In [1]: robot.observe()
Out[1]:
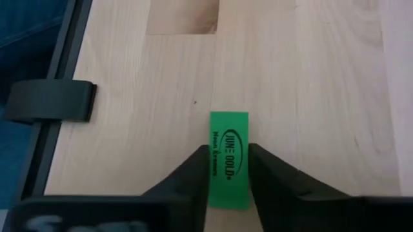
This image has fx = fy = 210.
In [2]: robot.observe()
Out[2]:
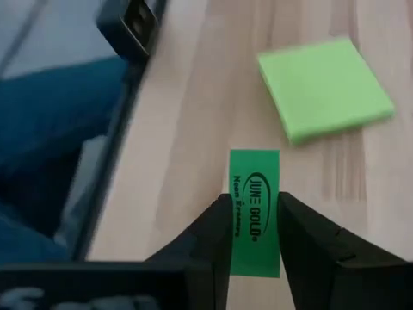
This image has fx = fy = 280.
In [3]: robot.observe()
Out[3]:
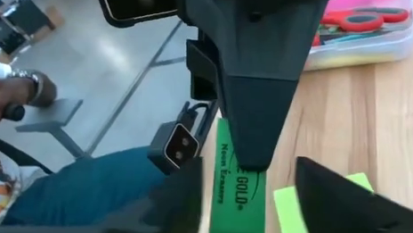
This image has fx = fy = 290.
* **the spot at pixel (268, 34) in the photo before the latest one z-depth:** 24.3 cm
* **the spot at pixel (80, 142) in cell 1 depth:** 11.5 cm
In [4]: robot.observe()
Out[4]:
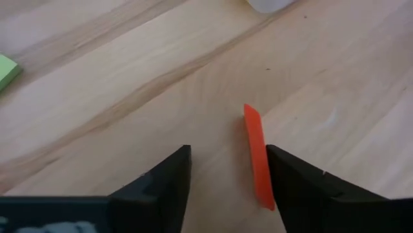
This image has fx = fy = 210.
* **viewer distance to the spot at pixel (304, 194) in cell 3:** 9.5 cm
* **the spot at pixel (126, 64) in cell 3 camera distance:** 278.3 cm
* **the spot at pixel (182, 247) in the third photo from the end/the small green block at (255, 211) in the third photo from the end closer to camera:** The spot at pixel (182, 247) in the third photo from the end
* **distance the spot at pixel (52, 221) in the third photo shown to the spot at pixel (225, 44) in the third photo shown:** 71.9 cm
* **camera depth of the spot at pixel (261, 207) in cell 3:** 10.7 cm
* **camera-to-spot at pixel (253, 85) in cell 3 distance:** 11.4 cm
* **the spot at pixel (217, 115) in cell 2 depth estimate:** 22.3 cm
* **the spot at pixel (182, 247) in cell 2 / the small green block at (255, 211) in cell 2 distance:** 4.5 cm
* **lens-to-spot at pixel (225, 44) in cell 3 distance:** 11.7 cm
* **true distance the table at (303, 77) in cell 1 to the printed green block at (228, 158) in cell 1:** 5.7 cm
